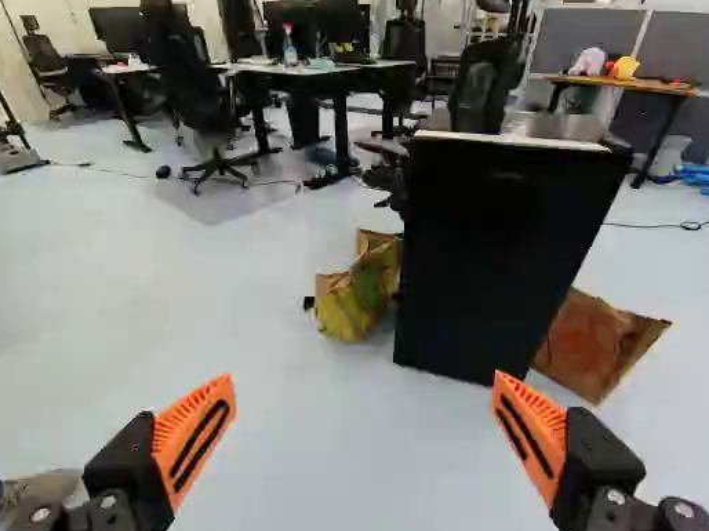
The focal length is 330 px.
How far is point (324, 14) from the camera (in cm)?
212.3
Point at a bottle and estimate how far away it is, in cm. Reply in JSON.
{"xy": [288, 48], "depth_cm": 206.0}
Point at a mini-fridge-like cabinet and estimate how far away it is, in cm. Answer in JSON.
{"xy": [502, 254], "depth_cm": 85.0}
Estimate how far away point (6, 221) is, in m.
2.21
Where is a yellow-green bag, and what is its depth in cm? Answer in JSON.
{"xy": [356, 297], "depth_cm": 132.2}
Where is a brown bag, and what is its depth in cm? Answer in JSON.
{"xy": [595, 344], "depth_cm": 109.4}
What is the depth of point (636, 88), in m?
2.31
